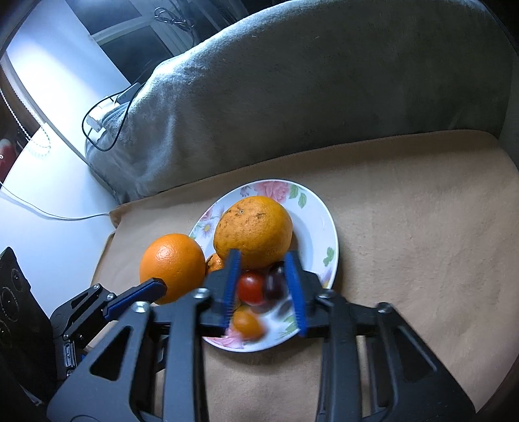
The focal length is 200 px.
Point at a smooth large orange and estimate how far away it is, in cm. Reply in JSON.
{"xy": [256, 226], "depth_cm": 15.9}
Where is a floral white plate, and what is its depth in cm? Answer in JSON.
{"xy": [314, 227], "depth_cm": 17.5}
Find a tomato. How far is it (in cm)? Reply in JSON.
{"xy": [249, 289], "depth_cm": 16.0}
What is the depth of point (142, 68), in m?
0.60
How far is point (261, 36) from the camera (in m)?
0.13
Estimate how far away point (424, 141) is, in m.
0.17
